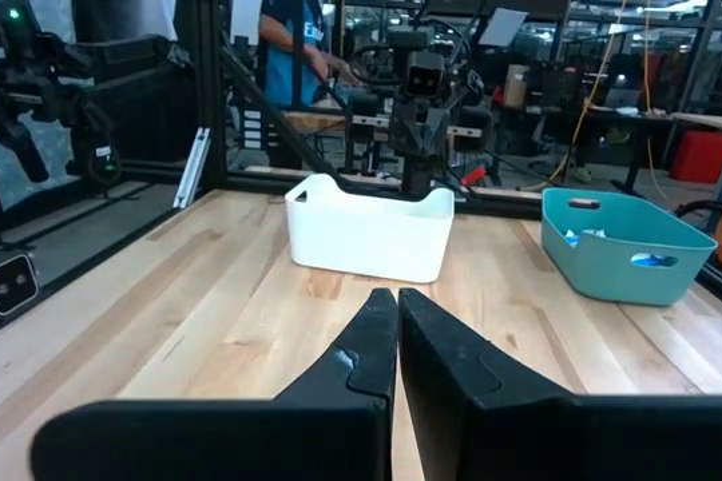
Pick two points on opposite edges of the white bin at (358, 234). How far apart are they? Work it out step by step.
Physical size ≈ 17.9 cm
Edges: (288, 218), (447, 237)
Size in pixels = √((447 − 288)² + (237 − 218)²) = 160 px
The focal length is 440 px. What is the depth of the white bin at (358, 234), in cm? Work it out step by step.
Distance from the camera = focal length × physical size ÷ size in pixels = 440 × 17.9 ÷ 160 = 49.2 cm
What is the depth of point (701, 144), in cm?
378.6
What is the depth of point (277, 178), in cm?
80.3
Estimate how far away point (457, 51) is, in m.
0.594
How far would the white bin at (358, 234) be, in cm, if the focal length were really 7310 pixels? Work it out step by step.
Distance from the camera = focal length × physical size ÷ size in pixels = 7310 × 17.9 ÷ 160 = 817.8 cm
